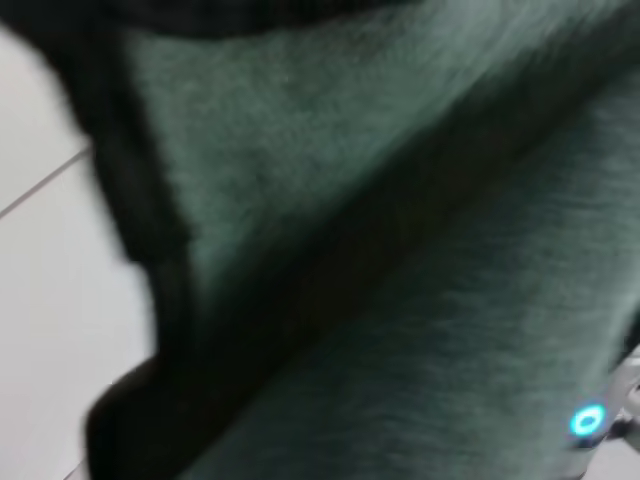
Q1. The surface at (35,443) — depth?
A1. 26.4 in.

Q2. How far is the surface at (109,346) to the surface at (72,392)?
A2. 2.5 in.

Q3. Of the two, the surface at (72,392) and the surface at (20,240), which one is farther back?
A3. The surface at (72,392).

